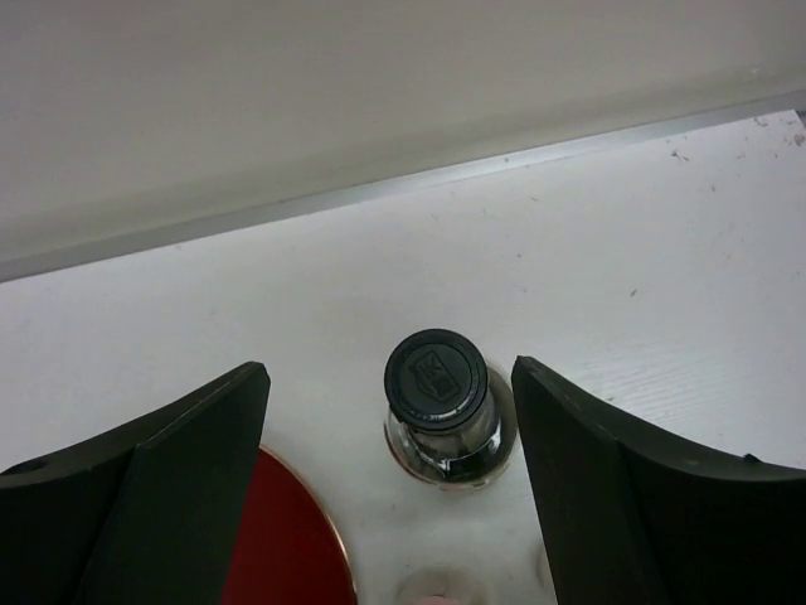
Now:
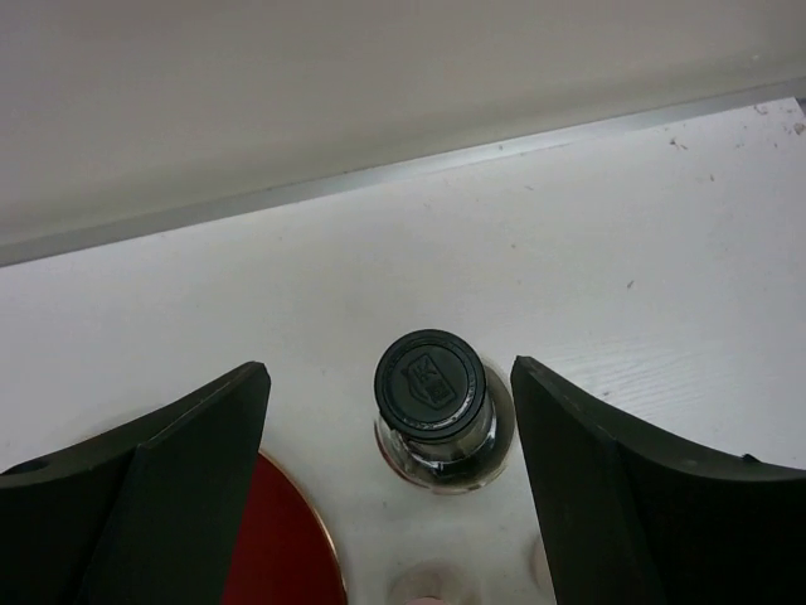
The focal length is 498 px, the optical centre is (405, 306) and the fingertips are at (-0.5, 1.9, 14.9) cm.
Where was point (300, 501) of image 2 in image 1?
[311, 502]
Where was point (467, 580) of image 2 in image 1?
[475, 581]
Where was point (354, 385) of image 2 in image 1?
[364, 389]
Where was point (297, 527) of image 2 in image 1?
[308, 529]
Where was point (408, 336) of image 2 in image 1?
[416, 335]
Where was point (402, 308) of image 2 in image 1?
[410, 314]
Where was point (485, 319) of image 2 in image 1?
[491, 326]
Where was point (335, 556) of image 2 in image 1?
[345, 558]
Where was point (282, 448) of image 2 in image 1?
[294, 451]
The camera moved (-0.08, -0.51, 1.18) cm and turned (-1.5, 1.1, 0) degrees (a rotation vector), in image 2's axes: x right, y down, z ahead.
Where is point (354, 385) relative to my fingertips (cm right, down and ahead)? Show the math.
Match in image 1: (364, 389)
Lens distortion: small
Without the rotation = (364, 389) rotated by (1.5, -1.1, 0) degrees = (355, 376)
Disparity in y = 376 - 385 = -9 px, too small to triangulate
Estimated depth: about 39.3 cm
Right of the camera = (x - centre x) * depth / focal length = (354 - 405) * 39.3 / 498 = -4.0 cm
Down from the camera = (y - centre y) * depth / focal length = (385 - 306) * 39.3 / 498 = 6.2 cm
Offset = (right, down, depth) - fingertips = (-4.0, 6.2, 39.3) - (-0.5, 1.9, 14.9) = (-3.5, 4.3, 24.4) cm
Would the fingertips close on that exact spot? no
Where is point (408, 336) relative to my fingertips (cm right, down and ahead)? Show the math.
Match in image 1: (416, 335)
Lens distortion: small, but the parallax is too slight for a reliable depth
Estimated depth: about 15.5 cm
Right of the camera = (x - centre x) * depth / focal length = (408 - 405) * 15.5 / 498 = 0.1 cm
Down from the camera = (y - centre y) * depth / focal length = (336 - 306) * 15.5 / 498 = 0.9 cm
Offset = (right, down, depth) - fingertips = (0.1, 0.9, 15.5) - (-0.5, 1.9, 14.9) = (0.6, -1.0, 0.6) cm
Would the fingertips close on that exact spot? maybe
